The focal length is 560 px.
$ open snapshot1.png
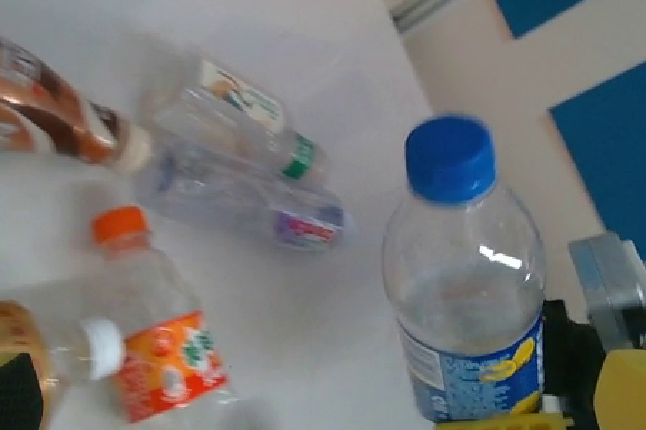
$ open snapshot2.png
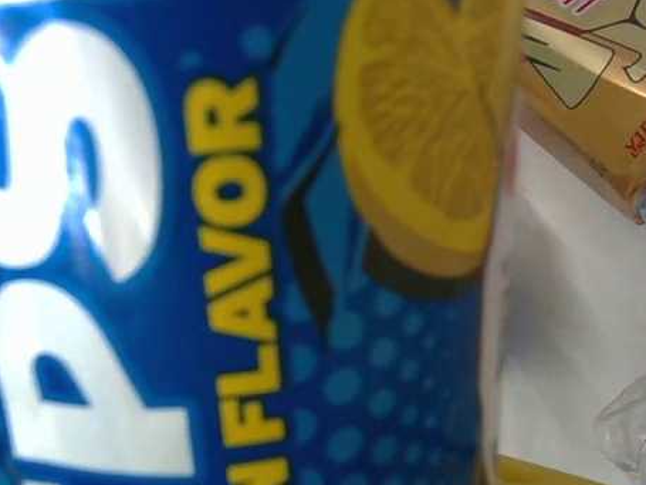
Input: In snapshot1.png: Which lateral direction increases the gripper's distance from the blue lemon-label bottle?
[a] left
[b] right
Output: [a] left
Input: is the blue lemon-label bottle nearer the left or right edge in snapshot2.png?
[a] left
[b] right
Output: [a] left
